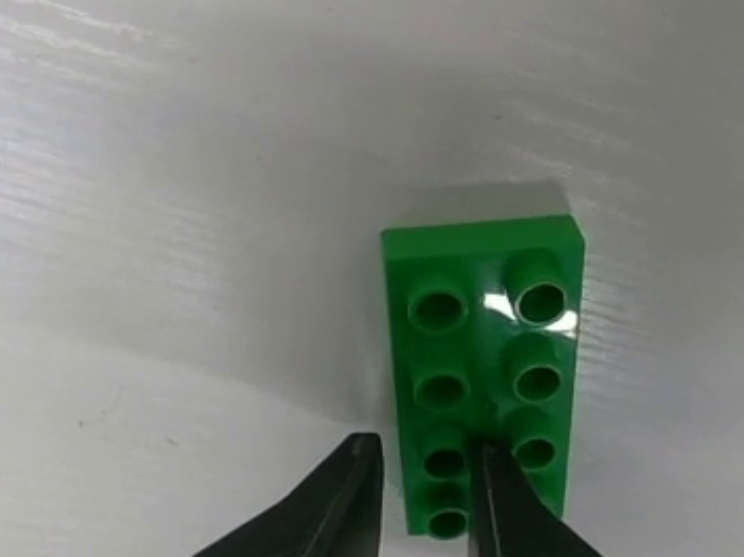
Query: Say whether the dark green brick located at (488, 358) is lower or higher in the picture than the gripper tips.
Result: Higher.
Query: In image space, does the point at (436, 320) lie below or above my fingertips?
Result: Above.
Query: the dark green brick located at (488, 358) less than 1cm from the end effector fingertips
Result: No.
